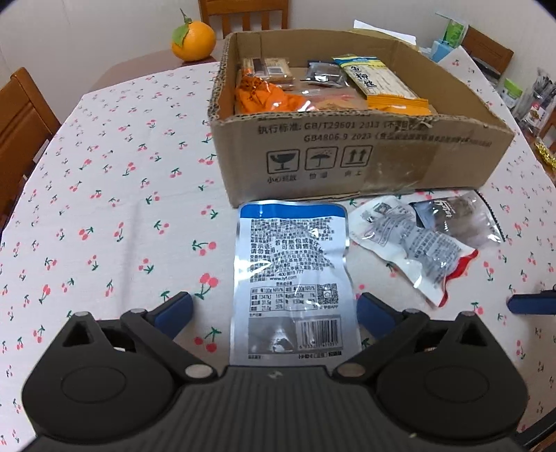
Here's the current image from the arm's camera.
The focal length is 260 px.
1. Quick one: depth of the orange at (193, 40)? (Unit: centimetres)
Approximately 32.4 cm.
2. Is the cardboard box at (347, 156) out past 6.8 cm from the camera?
Yep.
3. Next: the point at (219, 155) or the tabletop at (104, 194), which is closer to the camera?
The point at (219, 155).
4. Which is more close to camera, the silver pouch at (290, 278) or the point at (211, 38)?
The silver pouch at (290, 278).
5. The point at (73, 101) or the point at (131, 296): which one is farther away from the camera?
The point at (73, 101).
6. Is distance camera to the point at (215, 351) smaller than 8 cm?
Nope.
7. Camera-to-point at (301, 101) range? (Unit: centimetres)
Approximately 19.5 cm.
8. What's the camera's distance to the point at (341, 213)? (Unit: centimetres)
Approximately 17.8 cm.
